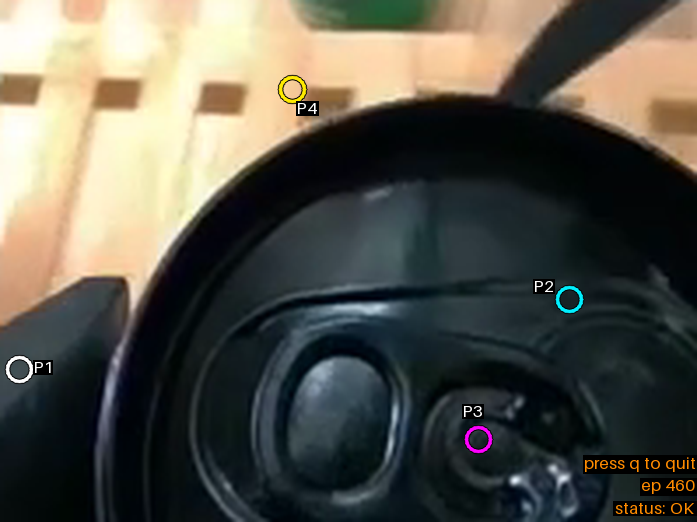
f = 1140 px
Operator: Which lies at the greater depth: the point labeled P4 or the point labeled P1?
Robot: The point labeled P4
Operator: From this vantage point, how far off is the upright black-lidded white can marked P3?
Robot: 9 cm
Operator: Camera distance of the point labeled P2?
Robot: 9 cm
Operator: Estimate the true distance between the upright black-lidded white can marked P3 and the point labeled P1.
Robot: 3 cm
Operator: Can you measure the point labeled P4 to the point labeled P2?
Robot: 19 cm
